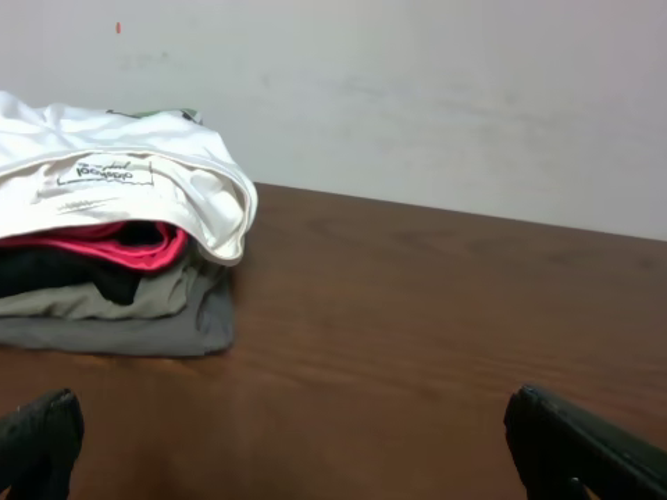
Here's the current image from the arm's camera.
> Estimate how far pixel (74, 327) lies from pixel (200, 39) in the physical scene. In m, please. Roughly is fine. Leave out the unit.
0.38
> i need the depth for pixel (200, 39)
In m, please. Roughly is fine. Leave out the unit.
0.52
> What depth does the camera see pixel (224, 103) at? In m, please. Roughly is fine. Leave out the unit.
0.56
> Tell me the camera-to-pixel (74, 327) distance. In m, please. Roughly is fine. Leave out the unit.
0.29
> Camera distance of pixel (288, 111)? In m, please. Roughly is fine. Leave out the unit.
0.57
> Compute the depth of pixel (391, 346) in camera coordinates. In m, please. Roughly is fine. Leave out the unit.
0.38
